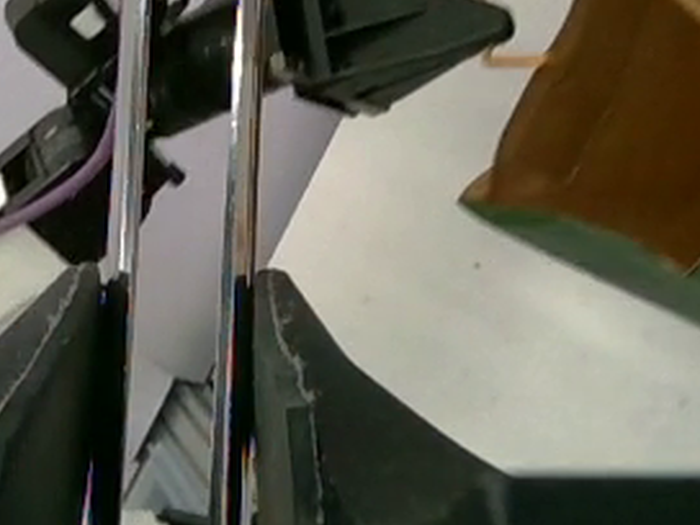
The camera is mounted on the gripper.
1. From where this photo was taken, how far away is the point at x=570, y=106? Measure in centimetres. Reply in plain English.
Estimated at 39.5 cm.
2. What's the distance to the point at x=685, y=86 from the camera position? Measure in centimetres. Reply in plain English.
Approximately 35.9 cm.
3. Is the point at x=477, y=42 or is the point at x=364, y=333 the farther one from the camera? Reply in plain English.
The point at x=364, y=333 is farther.
